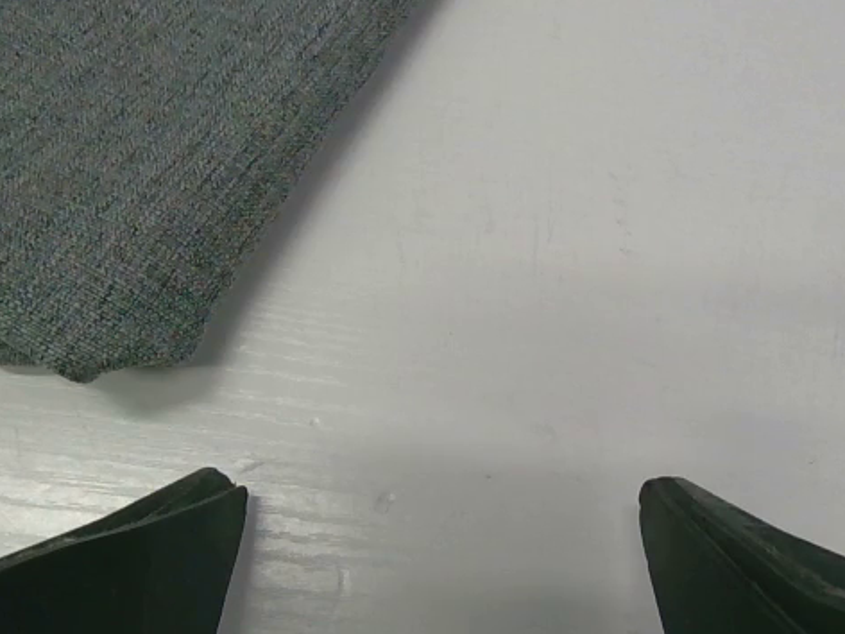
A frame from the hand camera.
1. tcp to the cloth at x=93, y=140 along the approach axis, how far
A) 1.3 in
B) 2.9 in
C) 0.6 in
B
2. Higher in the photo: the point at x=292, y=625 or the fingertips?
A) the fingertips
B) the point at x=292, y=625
A
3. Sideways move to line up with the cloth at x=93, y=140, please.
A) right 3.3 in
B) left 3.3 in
B
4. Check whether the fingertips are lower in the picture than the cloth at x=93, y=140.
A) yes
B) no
A
